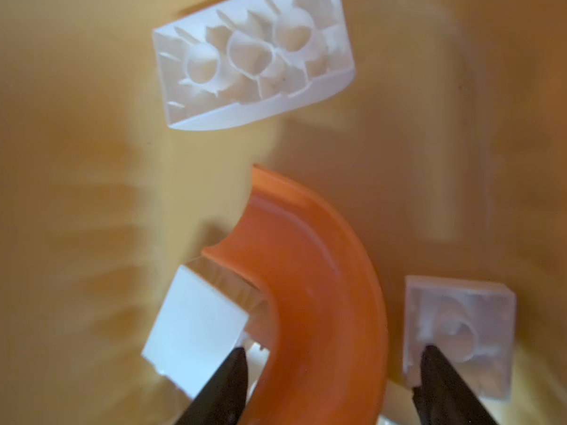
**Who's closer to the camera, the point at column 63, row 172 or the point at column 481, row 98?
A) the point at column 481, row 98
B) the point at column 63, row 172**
A)

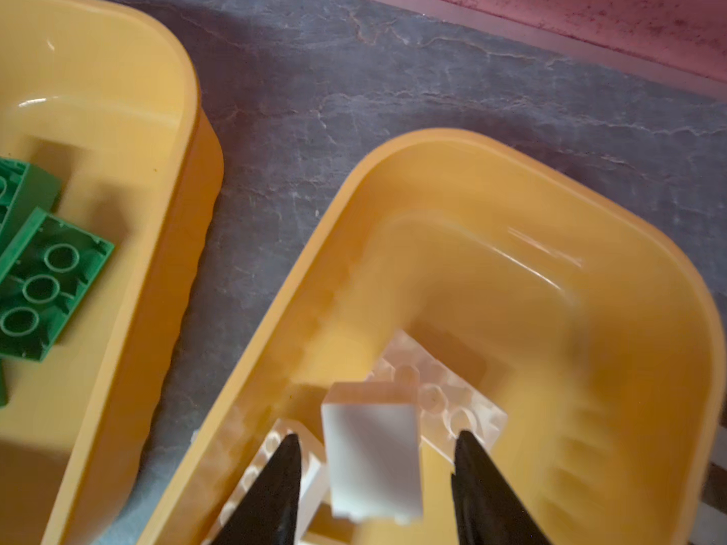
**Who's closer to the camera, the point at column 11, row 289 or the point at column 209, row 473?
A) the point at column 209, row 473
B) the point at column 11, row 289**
A)

